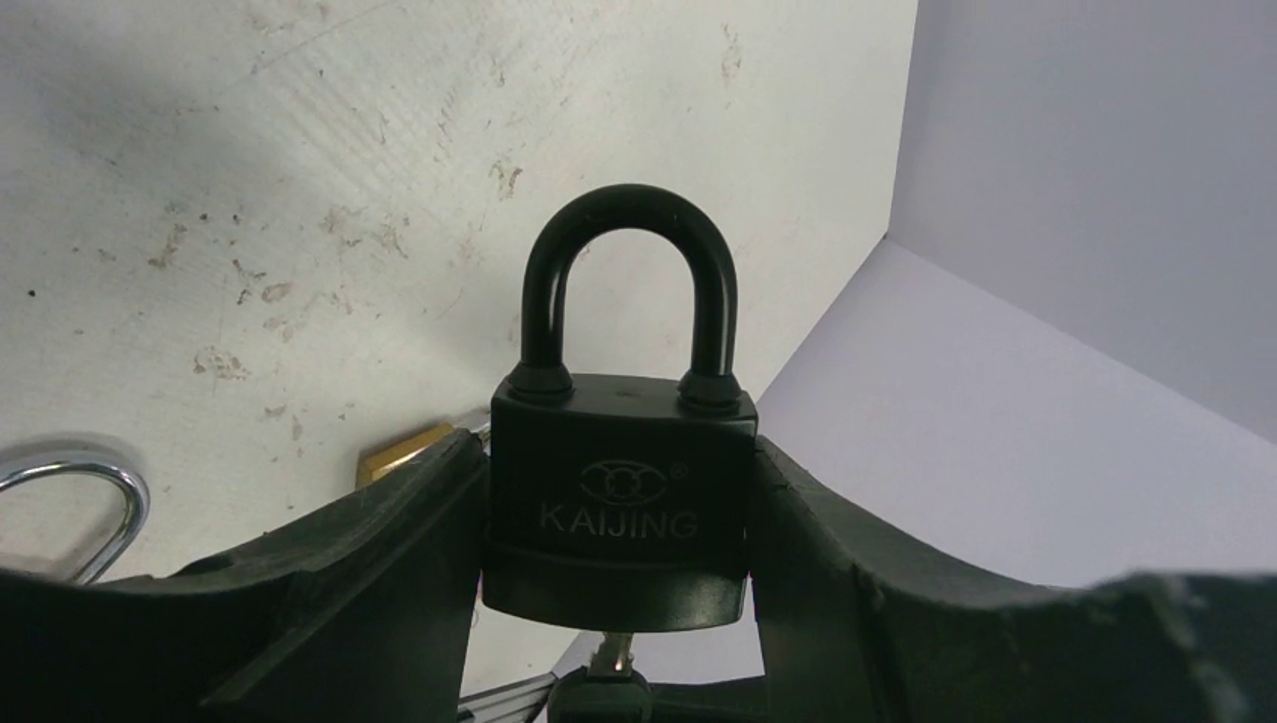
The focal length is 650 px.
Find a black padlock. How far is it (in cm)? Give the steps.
Location: (622, 451)
Opposite edges: (613, 631), (635, 185)
Span in the image = √((635 - 613)² + (631 - 185)²) = 447 px
Actual span ≈ 8.6 cm
Distance from the camera = focal length × actual span / span in the image = 650 × 8.6 / 447 = 12.5 cm
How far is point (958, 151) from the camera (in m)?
0.66
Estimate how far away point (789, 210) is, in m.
0.55
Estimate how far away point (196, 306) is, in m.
0.21
